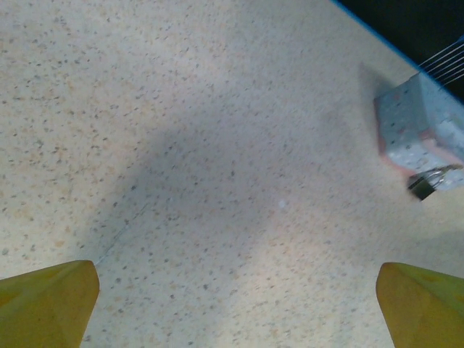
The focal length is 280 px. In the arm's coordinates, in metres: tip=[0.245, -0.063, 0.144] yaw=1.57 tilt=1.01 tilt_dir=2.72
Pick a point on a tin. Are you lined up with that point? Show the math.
Tin: pixel (413, 123)
Going straight down, the gripper lands at: (134, 285)
Offset right in the picture ≈ 0.336 m
Offset up in the picture ≈ 0.216 m
Picture right, in the arm's axes = (cos(yaw), sin(yaw)) = (cos(1.57), sin(1.57)) = (0.001, 1.000)
Picture up, in the arm's axes = (-sin(yaw), cos(yaw)) = (-1.000, 0.001)
Move = offset right × picture right + offset up × picture up = 0.336 × (0.001, 1.000) + 0.216 × (-1.000, 0.001) = (-0.216, 0.336) m
New position = tip + move = (0.245, -0.063) + (-0.216, 0.336) = (0.029, 0.273) m
Length of the move = √((-0.216)² + 0.336²) = 0.399 m
Lined up (within 0.02 m)? 0.399 ≥ 0.02, so no
